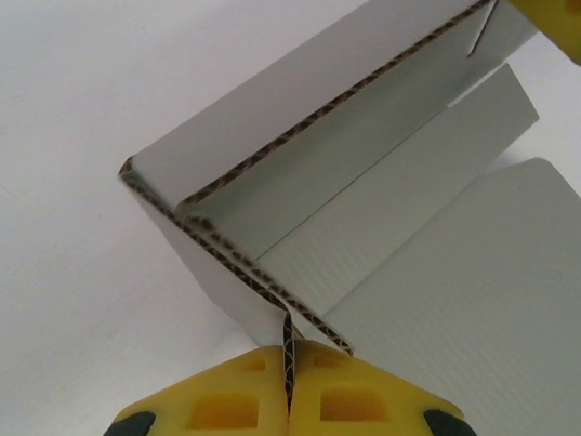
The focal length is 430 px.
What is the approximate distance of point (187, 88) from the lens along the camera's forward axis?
22.1 cm

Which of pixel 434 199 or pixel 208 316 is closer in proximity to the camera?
pixel 208 316

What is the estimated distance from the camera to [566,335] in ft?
0.771

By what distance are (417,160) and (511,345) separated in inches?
4.31

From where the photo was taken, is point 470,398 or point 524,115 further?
point 524,115

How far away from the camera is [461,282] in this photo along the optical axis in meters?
0.235

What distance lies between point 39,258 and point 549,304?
0.857 feet

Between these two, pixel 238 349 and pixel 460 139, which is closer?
pixel 238 349

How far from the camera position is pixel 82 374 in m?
0.176

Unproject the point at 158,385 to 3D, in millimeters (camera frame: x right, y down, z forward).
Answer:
(-57, 72, 181)

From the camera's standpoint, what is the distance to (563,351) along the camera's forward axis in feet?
0.762

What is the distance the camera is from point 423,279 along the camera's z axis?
232mm

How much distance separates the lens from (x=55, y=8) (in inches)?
8.58

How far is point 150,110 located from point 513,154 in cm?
20.9

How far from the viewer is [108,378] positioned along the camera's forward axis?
0.582 ft

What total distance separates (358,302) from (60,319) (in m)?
0.140

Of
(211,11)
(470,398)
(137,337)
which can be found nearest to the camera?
(137,337)

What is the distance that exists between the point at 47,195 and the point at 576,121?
0.306 meters

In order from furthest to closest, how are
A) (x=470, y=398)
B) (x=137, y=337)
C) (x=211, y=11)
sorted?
(x=211, y=11) → (x=470, y=398) → (x=137, y=337)

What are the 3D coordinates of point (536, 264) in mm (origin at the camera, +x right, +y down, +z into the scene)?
(138, 26, 243)

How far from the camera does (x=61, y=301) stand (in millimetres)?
181

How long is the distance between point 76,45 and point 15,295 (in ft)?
0.425

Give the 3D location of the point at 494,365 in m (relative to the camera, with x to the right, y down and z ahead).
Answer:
(0.106, 0.076, 0.224)
